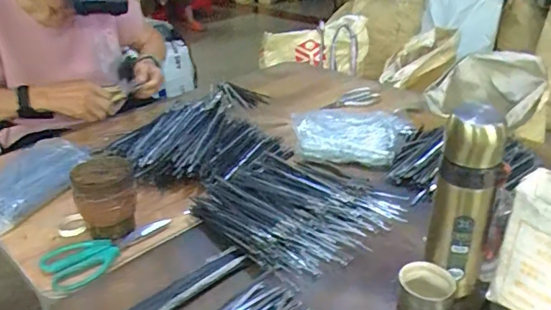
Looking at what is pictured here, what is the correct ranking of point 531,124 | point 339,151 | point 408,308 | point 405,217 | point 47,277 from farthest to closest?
point 531,124
point 339,151
point 405,217
point 47,277
point 408,308

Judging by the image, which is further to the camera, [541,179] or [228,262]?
[228,262]

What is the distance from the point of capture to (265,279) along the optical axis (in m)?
0.599

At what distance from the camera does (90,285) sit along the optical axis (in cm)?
62.4

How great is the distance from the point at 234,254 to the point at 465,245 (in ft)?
0.992

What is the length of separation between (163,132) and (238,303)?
0.402 metres

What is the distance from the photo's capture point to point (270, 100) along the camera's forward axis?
1.169 m

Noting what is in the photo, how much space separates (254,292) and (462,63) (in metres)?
1.145

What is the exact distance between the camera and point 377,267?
648 millimetres

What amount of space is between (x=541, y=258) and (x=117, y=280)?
0.511 m

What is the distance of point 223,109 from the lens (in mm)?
969

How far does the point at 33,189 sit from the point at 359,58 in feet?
4.442

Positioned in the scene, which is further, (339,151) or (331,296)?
(339,151)

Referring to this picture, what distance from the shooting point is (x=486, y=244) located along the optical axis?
0.573m

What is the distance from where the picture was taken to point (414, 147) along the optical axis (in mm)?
878

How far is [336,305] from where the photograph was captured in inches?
22.89

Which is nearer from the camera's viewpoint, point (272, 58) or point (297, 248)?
point (297, 248)

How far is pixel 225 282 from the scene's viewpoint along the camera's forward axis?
61.2 centimetres

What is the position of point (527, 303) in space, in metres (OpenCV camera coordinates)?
(0.283, 0.166, 0.532)

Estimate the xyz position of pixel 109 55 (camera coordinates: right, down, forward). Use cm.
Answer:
(-38.5, -23.0, 110.2)

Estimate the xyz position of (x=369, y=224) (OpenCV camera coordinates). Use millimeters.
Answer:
(139, 103, 703)

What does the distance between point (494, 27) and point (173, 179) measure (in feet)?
7.490

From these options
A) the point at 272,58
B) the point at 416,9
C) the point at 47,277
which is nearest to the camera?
the point at 47,277
